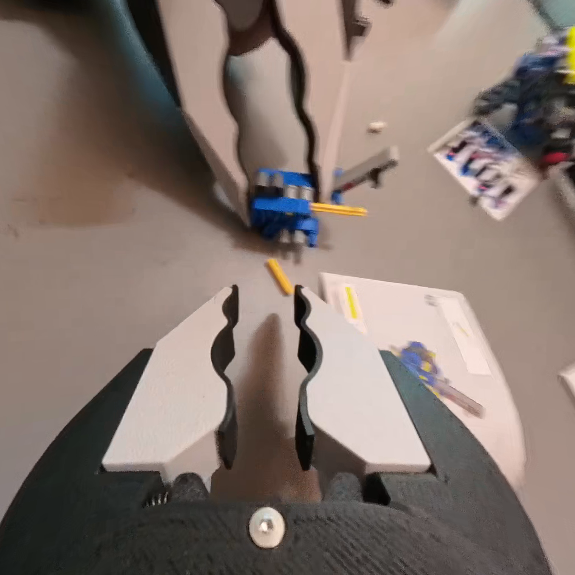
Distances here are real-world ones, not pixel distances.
> What is the Euclidean distance between the spot at pixel (141, 444) and the spot at pixel (455, 213)?
26.1 cm
> distance from camera to the spot at pixel (158, 56)?
13.7 cm
> Report the depth value at the spot at pixel (146, 320).
14.8 cm
> I'm trying to tell which is farther from the camera, the spot at pixel (455, 213) or the spot at pixel (214, 369).
the spot at pixel (455, 213)
> From this vantage point, how far off is the spot at pixel (141, 444)?
6.1 cm
> How far is the spot at pixel (303, 370) from me, looking through this camera?
16.4 cm
> How far is the spot at pixel (419, 162) from where the picture was taken?
25.8 cm
